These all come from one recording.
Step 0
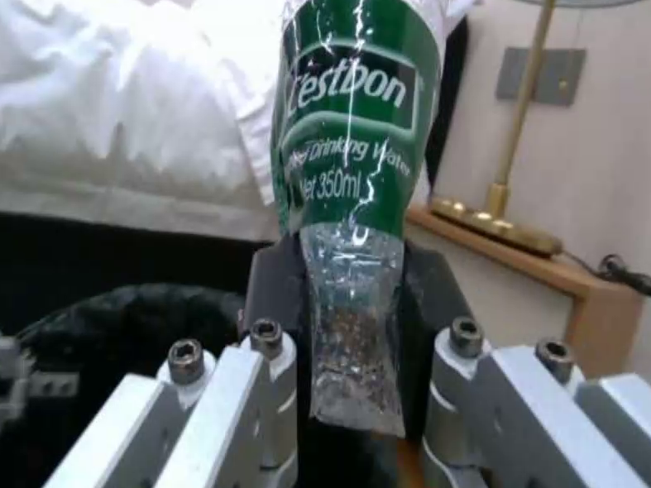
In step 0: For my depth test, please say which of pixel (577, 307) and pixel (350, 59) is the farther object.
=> Pixel (577, 307).
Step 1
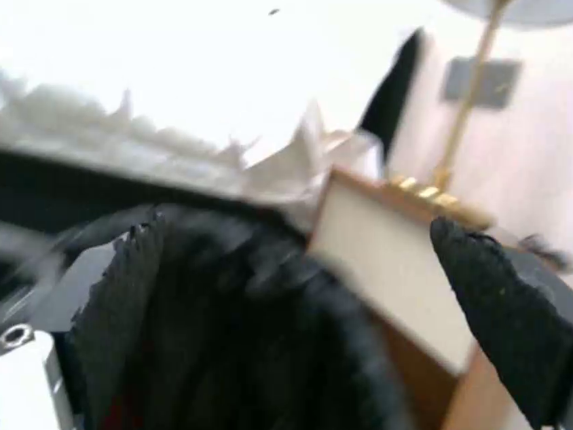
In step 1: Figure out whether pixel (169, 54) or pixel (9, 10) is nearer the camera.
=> Pixel (9, 10).
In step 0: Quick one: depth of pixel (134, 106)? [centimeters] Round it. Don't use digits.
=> Fifty-two centimetres.
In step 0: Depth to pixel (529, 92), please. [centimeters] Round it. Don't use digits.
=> Seventy-three centimetres.
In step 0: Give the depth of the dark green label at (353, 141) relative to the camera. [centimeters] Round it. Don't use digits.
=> Eleven centimetres.
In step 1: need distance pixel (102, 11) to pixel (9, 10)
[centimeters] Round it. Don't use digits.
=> Eleven centimetres.
